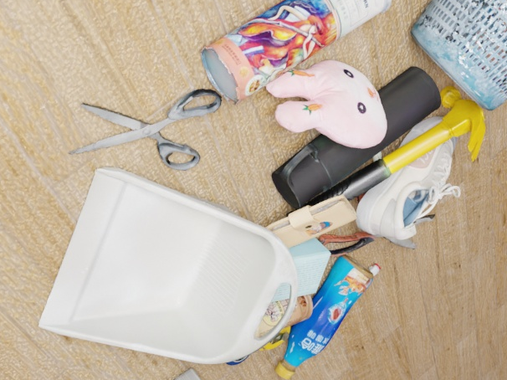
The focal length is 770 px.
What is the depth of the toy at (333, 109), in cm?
91.5
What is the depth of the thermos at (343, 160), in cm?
100.1
